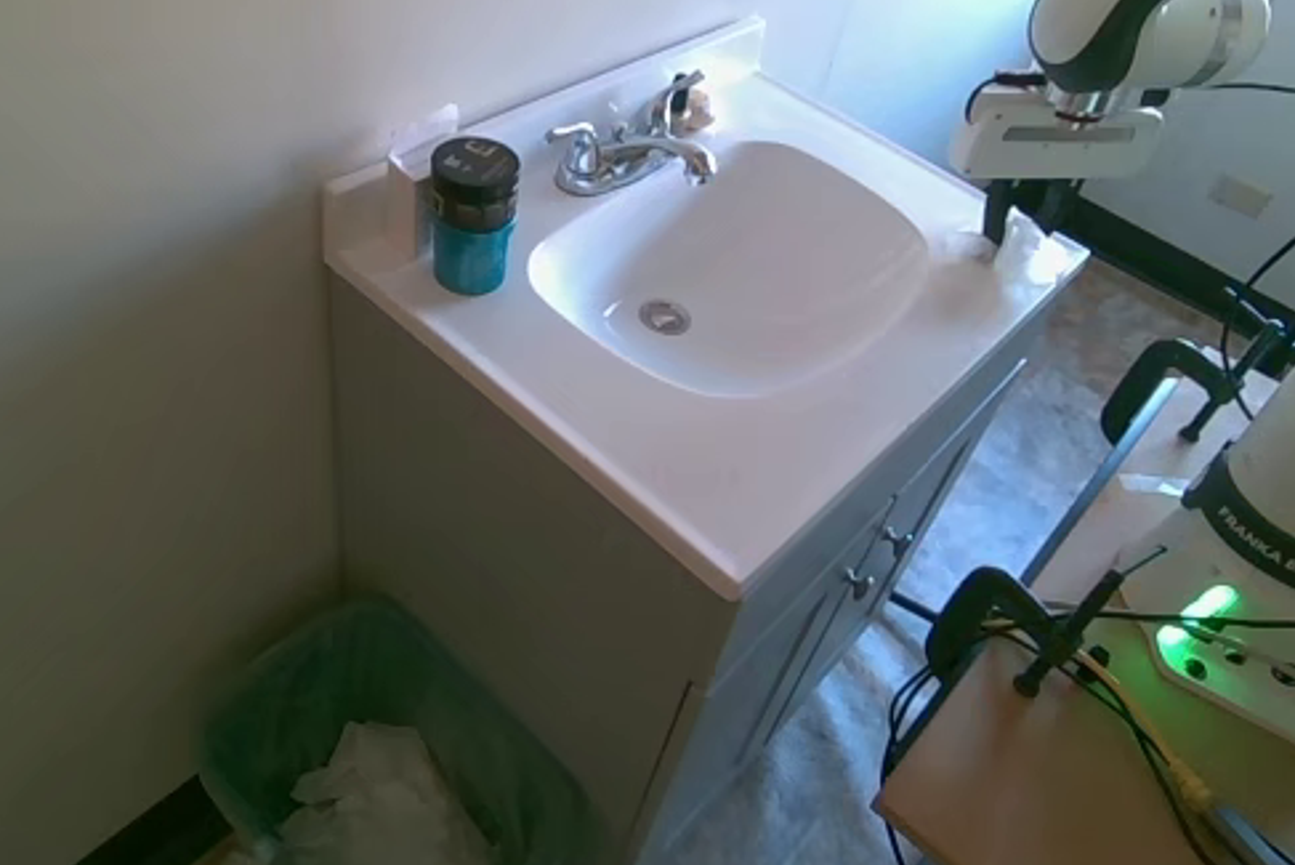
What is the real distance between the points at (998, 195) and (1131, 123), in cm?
12.8
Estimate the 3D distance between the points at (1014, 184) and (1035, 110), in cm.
7.9
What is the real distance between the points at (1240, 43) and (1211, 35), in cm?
2.9
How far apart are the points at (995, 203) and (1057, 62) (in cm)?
22.9
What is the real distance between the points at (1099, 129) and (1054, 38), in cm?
21.1
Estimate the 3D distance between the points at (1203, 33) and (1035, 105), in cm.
16.6
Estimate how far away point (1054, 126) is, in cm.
93.9
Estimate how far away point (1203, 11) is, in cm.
76.2
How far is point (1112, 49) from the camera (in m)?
0.751
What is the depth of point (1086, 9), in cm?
75.5
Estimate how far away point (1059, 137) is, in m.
0.948
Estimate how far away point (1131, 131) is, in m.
0.960
